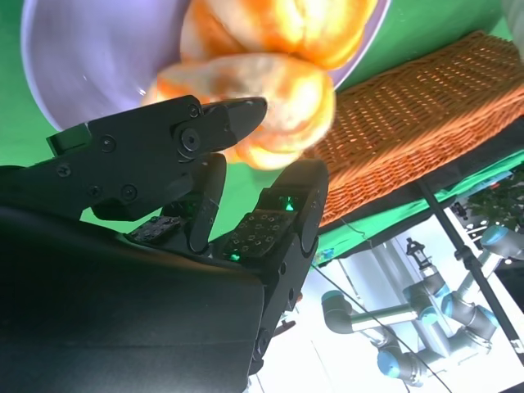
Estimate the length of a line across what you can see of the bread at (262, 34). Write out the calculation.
True size ≈ 9.2 cm
Edges: (182, 34), (363, 34)
Apparent size = 363 − 182 = 181 px
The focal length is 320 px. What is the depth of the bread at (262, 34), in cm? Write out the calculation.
Depth = focal length × true size / apparent size = 320 × 9.2 / 181 = 16.3 cm
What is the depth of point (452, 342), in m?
1.57
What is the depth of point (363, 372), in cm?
186.3
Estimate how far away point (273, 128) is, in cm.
15.7
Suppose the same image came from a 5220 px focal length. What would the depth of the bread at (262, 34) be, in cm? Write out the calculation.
Depth = focal length × true size / apparent size = 5220 × 9.2 / 181 = 265.3 cm
